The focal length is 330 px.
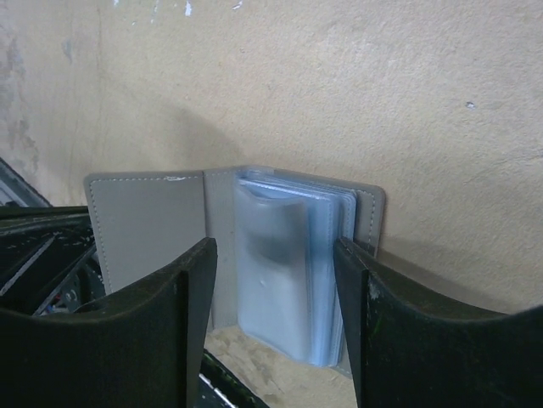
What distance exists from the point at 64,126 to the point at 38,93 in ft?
0.174

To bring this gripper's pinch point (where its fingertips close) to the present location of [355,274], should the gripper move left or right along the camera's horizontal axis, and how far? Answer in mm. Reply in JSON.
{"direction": "right", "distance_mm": 26}

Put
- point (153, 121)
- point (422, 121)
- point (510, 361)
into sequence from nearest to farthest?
point (510, 361), point (422, 121), point (153, 121)

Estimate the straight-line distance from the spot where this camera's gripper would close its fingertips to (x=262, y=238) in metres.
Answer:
0.011

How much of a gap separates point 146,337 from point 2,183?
53.5 cm

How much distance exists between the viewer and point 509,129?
11.1 cm

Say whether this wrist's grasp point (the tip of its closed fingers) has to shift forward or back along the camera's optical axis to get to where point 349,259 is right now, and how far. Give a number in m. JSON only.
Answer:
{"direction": "back", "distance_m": 0.032}

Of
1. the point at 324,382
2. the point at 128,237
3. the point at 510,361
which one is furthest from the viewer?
the point at 324,382

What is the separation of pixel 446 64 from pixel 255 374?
8.61 inches

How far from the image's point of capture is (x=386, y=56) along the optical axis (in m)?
0.128

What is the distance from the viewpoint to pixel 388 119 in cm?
13.4

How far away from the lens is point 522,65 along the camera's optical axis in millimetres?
105

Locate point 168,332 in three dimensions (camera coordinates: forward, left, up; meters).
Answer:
(0.083, 0.027, -0.031)

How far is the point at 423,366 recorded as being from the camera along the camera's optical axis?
61mm

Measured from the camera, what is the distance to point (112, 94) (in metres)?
0.247

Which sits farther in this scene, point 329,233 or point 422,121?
point 329,233

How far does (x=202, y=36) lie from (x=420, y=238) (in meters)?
0.152

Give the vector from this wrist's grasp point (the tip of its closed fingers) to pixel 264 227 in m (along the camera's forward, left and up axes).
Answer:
(0.006, 0.005, 0.007)

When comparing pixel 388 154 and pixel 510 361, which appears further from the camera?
pixel 388 154

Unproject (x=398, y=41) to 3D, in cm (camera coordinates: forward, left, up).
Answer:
(12.4, -4.6, 6.3)

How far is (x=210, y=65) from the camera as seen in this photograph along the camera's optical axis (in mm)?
182

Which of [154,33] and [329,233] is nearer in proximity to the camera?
[329,233]

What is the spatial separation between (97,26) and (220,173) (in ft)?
0.529

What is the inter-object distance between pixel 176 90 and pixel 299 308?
14.7cm

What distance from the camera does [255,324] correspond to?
0.185 meters

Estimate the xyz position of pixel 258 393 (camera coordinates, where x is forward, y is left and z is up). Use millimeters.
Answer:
(238, 14, -133)

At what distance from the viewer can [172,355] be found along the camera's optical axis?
3.40 inches
